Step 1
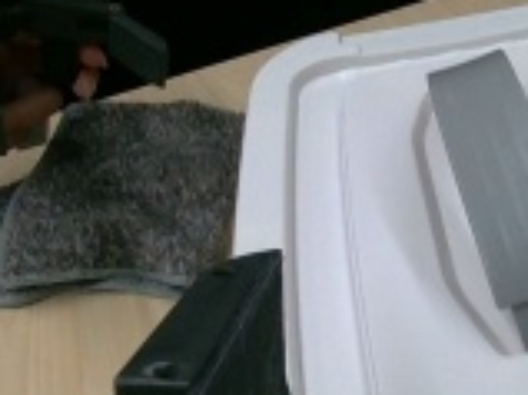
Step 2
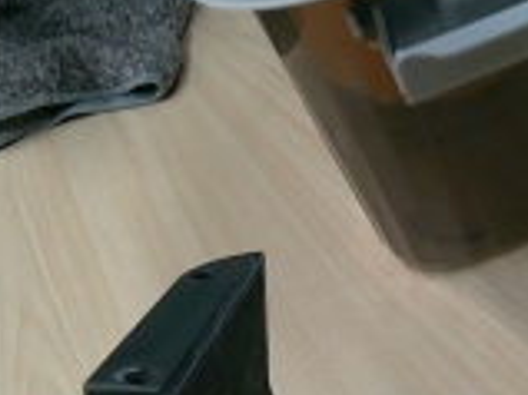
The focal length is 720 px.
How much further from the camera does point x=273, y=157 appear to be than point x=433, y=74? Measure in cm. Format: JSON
{"answer_cm": 18.9}
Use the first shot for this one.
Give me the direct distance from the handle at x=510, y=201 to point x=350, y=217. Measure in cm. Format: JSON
{"answer_cm": 6.3}
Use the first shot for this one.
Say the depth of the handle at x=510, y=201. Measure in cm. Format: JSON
{"answer_cm": 17.6}
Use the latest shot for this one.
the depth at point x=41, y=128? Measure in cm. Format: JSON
{"answer_cm": 45.3}
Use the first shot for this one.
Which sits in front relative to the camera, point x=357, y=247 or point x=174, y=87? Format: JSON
{"answer": "point x=357, y=247"}
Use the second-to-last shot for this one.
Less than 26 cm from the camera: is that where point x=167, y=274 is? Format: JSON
{"answer": false}
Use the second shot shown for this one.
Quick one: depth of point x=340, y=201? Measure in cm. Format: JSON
{"answer_cm": 30.2}
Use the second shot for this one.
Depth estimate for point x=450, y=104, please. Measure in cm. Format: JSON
{"answer_cm": 19.7}
